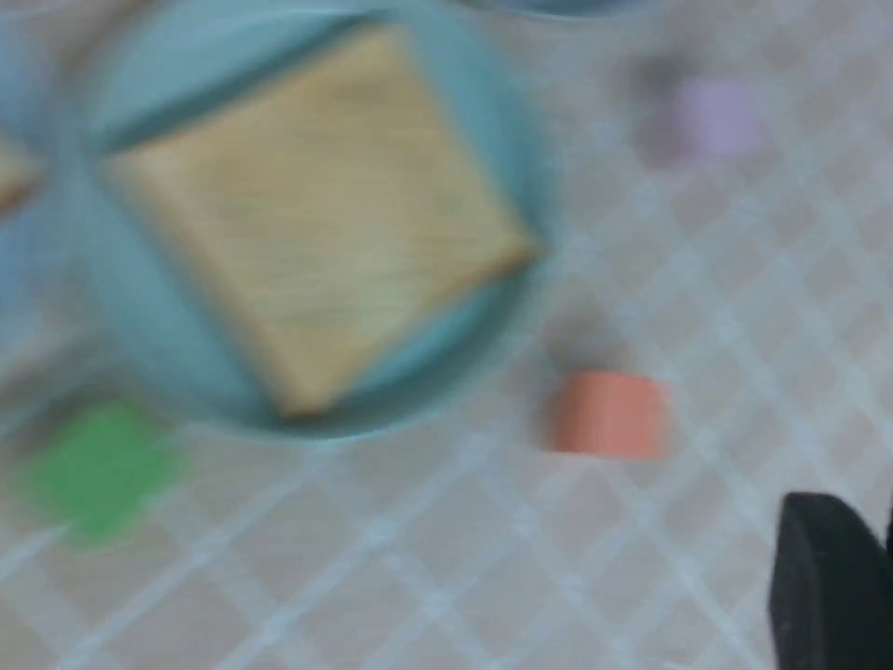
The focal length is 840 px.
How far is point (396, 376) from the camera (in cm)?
34.3
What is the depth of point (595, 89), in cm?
41.4
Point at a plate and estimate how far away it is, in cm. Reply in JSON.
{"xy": [204, 49], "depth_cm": 33.2}
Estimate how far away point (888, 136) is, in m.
0.503
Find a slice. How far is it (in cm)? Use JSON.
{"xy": [319, 198], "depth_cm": 32.3}
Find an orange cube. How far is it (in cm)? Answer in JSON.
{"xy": [608, 403], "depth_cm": 35.7}
